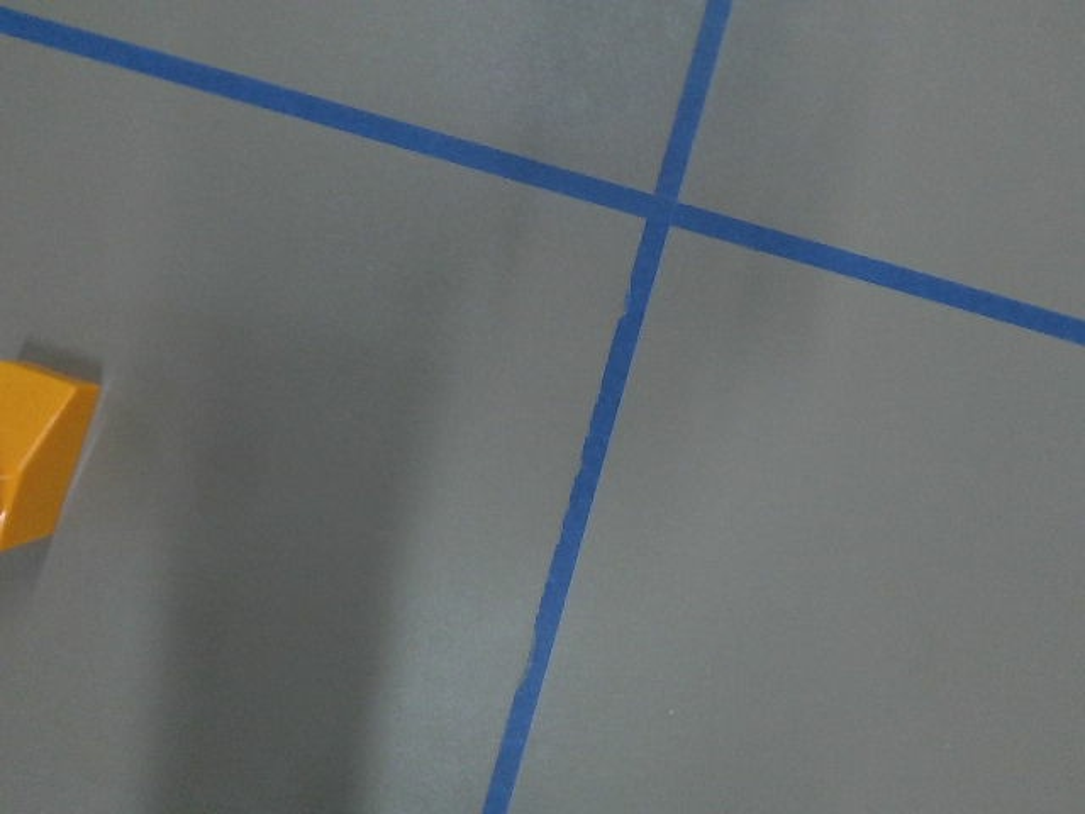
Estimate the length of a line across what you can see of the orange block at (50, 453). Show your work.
Physical size ≈ 6.6 cm
Edge pixels: (50, 370), (50, 533)
Size in the image = 533 - 370 = 163 px
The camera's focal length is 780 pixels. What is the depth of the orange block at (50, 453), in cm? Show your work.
Distance = focal length × physical size / size in the image = 780 × 6.6 / 163 = 31.6 cm
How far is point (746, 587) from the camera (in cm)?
32.8
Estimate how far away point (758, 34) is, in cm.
31.8
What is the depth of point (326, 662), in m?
0.320
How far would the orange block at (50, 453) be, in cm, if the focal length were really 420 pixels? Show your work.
Distance = focal length × physical size / size in the image = 420 × 6.6 / 163 = 17.0 cm
